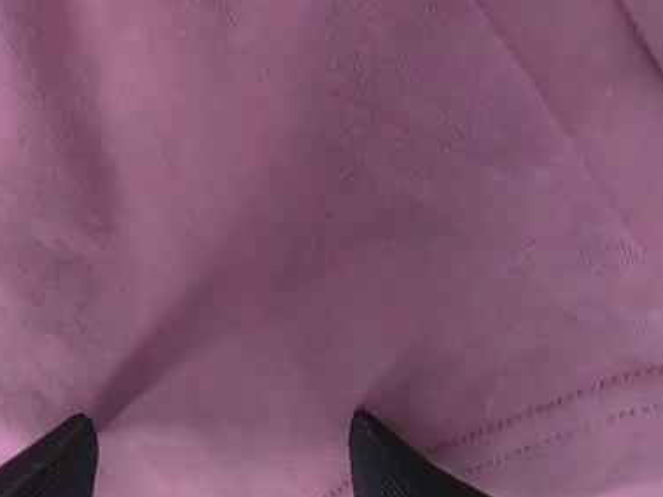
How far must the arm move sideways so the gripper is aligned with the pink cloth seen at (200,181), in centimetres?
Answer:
Left by 0.2 cm
